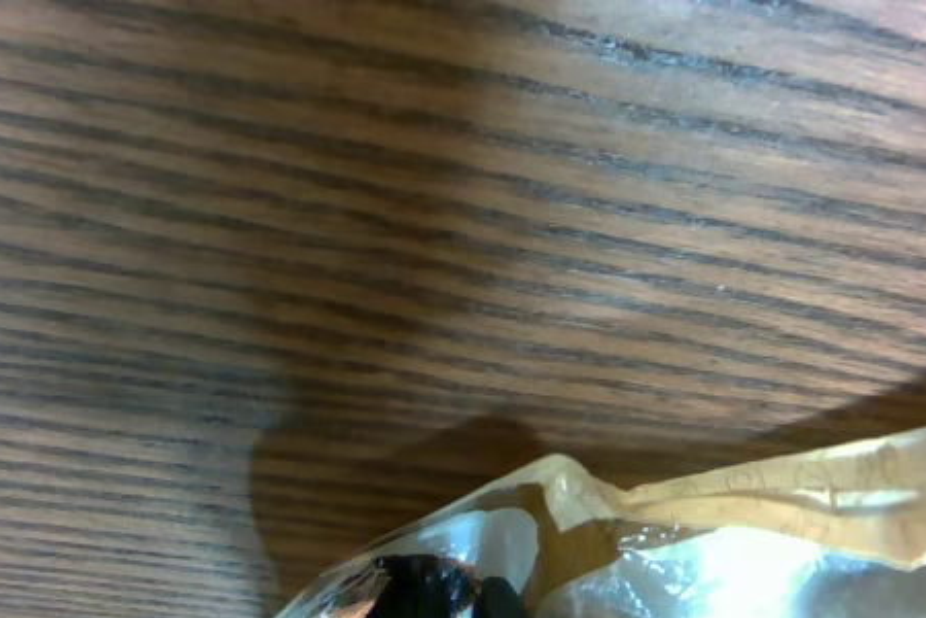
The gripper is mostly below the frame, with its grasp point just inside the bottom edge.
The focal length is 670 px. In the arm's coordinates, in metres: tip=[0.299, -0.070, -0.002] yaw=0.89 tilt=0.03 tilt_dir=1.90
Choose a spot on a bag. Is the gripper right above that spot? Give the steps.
Bag: at (780, 616)
Spot straight below the gripper: (445, 609)
Gap right in the image ~ 0.053 m
Gap up in the image ~ -0.008 m
Image right, in the arm's axes = (cos(yaw), sin(yaw)) = (cos(0.89), sin(0.89)) = (0.629, 0.777)
Image up, in the arm's axes = (-sin(yaw), cos(yaw)) = (-0.777, 0.629)
Move = gap right * image right + gap up * image up = 0.053 * (0.629, 0.777) + (-0.008) * (-0.777, 0.629) = (0.040, 0.036) m
New position = tip + move = (0.299, -0.070) + (0.040, 0.036) = (0.339, -0.034) m
Length of the move = sqrt(0.040**2 + 0.036**2) = 0.054 m
Lined up (within 0.02 m)? 0.054 >= 0.02, so no
